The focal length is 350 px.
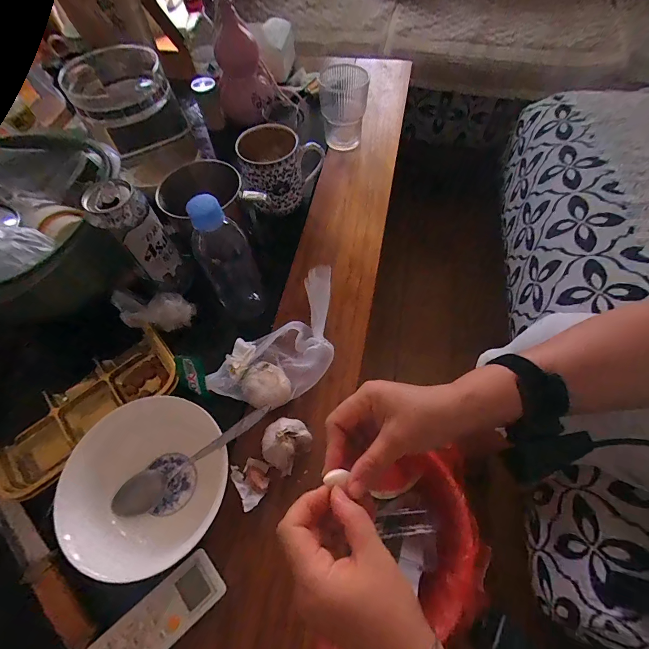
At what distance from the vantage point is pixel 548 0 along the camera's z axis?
2.562ft

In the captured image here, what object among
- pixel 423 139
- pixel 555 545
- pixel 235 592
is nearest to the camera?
pixel 235 592

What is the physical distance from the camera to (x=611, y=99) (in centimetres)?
68.5

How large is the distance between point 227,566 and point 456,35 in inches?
46.90

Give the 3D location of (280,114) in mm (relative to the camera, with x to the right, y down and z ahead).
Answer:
(-87, -414, 694)

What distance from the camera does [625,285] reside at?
505 mm

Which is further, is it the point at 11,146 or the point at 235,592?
the point at 11,146

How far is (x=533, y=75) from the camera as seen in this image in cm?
82.4

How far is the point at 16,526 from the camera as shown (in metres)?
0.365

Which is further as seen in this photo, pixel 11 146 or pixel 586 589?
pixel 11 146

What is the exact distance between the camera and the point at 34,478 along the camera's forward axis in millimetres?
401

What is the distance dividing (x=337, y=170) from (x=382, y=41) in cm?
50.3

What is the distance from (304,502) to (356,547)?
46mm

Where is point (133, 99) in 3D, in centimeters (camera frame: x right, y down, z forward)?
(-27.0, -31.8, 50.0)

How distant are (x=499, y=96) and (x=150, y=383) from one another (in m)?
0.958

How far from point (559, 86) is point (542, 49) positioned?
0.335ft

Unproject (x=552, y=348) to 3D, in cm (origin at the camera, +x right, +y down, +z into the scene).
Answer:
(21.0, 2.2, 32.5)

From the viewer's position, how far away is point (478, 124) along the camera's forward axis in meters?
0.919

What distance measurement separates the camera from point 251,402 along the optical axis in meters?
0.404

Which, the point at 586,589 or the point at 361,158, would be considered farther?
the point at 361,158

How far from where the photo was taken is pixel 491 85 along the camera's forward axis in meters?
0.903

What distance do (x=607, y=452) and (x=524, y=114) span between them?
749mm

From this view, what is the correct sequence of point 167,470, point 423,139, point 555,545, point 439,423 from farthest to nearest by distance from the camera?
point 423,139, point 555,545, point 167,470, point 439,423
